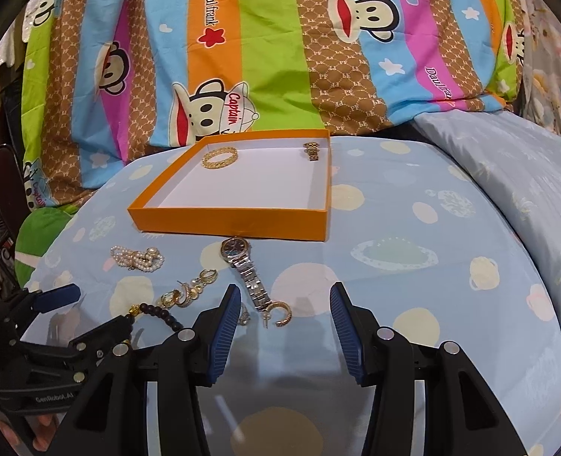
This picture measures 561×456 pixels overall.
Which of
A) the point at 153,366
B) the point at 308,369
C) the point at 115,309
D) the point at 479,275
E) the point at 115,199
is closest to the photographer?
the point at 153,366

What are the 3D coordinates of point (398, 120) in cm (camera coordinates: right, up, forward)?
(23.1, 21.4, 38.1)

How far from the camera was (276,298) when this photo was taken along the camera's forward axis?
15.8 centimetres

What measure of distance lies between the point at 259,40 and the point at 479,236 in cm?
57.8

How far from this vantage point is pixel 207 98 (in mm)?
450

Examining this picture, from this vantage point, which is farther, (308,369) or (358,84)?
(358,84)

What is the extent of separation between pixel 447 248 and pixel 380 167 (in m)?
0.150

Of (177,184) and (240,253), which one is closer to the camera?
(240,253)

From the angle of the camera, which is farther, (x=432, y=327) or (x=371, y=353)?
(x=432, y=327)

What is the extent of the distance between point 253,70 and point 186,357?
545 mm

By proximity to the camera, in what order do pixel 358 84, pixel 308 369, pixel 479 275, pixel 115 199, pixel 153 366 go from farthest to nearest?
pixel 358 84 > pixel 115 199 > pixel 479 275 > pixel 308 369 > pixel 153 366

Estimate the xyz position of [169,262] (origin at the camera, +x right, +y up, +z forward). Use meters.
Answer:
(-0.103, -0.032, 0.197)

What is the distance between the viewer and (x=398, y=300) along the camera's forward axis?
5.58 inches

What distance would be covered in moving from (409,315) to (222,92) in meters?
0.544

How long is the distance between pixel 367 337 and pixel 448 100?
1.950 feet

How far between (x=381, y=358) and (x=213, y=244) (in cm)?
17.2

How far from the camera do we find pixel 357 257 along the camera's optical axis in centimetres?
17.6

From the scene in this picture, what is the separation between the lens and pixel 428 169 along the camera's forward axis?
0.882 ft

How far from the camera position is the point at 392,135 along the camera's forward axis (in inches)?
16.18

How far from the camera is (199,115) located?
44.9 centimetres

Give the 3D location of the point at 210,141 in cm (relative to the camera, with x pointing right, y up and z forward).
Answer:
(-12.1, 14.8, 36.6)

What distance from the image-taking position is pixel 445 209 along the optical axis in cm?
20.4

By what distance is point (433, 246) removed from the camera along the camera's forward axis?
171 millimetres
